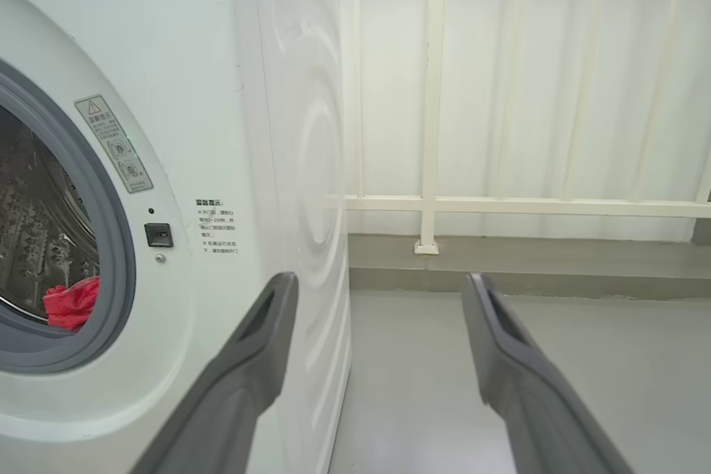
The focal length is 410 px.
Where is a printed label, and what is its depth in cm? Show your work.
Location: (93, 108)
Endpoints: (87, 98), (143, 190)
Apparent span = sqrt((143 - 87)^2 + (190 - 98)^2) = 108 px
Actual span: about 8.1 cm
Depth = focal length * actual span / apparent span = 410 * 8.1 / 108 = 30.8 cm
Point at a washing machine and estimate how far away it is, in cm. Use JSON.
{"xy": [82, 58], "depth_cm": 30.3}
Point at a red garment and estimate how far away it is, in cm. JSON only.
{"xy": [67, 301], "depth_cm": 45.9}
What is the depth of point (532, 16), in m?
1.017
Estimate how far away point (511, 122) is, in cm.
108.6
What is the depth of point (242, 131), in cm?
29.7
